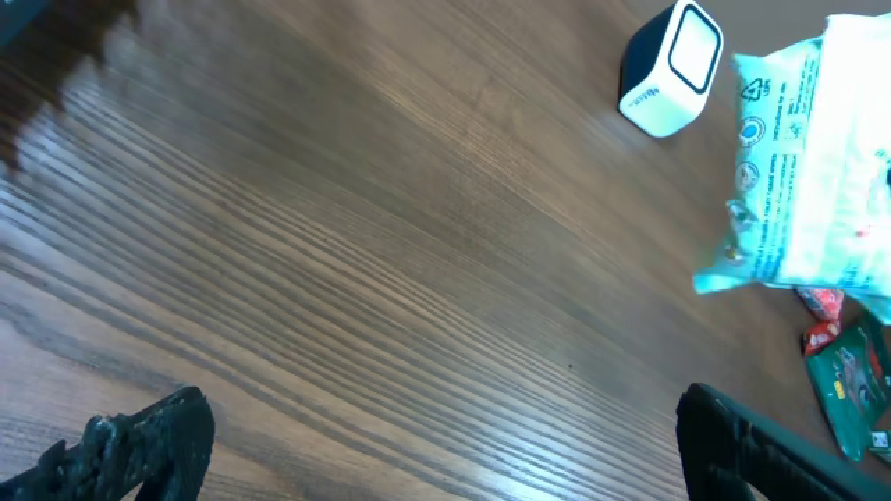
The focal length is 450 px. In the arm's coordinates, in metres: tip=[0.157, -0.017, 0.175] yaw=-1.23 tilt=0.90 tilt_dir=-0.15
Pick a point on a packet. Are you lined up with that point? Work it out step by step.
Packet: at (799, 153)
Spot straight below the gripper: (265, 399)
Gap right in the picture ≈ 0.142 m
Gap up in the picture ≈ 0.092 m
Picture right, in the arm's axes = (cos(yaw), sin(yaw)) = (cos(-1.23), sin(-1.23)) = (0.334, -0.942)
Picture up, in the arm's axes = (-sin(yaw), cos(yaw)) = (0.942, 0.334)
Move = gap right * picture right + gap up * picture up = 0.142 * (0.334, -0.942) + 0.092 * (0.942, 0.334) = (0.134, -0.103) m
Goal = tip + move = (0.157, -0.017) + (0.134, -0.103) = (0.291, -0.120) m
Length of the move = sqrt(0.134^2 + (-0.103)^2) = 0.169 m
Lined up (within 0.02 m)? 0.169 >= 0.02, so no
